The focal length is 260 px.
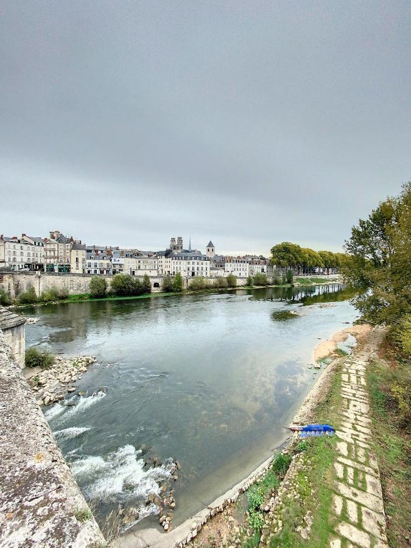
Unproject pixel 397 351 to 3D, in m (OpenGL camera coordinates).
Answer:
(10.74, -4.33, -14.36)

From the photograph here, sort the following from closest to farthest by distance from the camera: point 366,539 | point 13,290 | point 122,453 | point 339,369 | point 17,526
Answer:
1. point 17,526
2. point 366,539
3. point 122,453
4. point 339,369
5. point 13,290

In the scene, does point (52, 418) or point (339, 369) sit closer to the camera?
point (52, 418)

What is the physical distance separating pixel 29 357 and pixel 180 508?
1318 centimetres

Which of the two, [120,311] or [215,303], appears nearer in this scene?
[120,311]

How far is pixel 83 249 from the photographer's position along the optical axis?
204ft

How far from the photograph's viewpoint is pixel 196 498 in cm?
717

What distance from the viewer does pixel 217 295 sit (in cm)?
5638

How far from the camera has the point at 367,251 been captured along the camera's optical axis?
20266 mm

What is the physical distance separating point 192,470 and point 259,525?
2862 mm

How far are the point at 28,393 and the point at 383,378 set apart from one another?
1481 centimetres

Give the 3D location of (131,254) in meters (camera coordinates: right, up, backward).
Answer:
(-20.29, 5.24, -70.25)

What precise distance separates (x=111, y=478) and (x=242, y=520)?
13.6 ft

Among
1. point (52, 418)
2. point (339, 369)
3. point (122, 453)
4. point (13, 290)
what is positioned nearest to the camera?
point (122, 453)

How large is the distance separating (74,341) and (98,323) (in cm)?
670

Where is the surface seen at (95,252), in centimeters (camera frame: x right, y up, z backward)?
(-2741, 540, -6431)

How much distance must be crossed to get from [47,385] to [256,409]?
1077 centimetres

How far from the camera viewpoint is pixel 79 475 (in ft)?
26.0

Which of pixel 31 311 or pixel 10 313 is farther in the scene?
pixel 31 311

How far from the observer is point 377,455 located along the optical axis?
7301 mm

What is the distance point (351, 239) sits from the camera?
70.0 feet

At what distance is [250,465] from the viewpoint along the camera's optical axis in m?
8.36

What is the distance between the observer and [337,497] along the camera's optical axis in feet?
19.6
